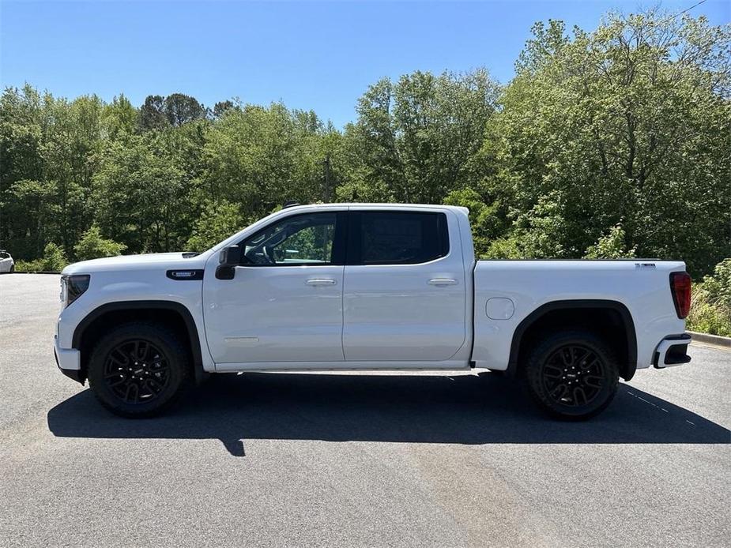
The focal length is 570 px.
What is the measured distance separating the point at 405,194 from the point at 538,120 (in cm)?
2494

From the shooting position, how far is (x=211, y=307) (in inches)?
199

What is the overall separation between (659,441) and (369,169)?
42.4 metres

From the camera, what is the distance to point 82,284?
5.07 metres

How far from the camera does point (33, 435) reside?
4758 millimetres

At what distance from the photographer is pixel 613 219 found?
1991 centimetres

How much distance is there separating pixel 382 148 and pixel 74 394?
41396 millimetres

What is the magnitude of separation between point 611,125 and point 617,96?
3.23 ft

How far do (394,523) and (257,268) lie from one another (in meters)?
2.58

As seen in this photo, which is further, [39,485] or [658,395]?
[658,395]

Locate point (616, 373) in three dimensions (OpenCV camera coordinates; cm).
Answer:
(226, 90, 516)

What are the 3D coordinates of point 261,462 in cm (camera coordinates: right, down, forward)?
(-77, 139, 423)

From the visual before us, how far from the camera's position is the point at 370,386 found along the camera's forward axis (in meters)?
6.43

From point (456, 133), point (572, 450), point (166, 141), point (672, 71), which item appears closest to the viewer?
point (572, 450)

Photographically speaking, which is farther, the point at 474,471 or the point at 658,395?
the point at 658,395

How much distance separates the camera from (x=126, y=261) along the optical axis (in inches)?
206

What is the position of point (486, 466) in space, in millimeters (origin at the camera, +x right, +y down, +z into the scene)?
(888, 1413, 4203)

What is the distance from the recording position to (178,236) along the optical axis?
164 ft

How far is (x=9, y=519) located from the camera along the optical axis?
11.0 feet

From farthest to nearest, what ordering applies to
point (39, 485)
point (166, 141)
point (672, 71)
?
point (166, 141)
point (672, 71)
point (39, 485)

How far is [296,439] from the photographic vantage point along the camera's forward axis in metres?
4.71

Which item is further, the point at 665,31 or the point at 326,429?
the point at 665,31

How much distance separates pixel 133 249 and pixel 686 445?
158 ft
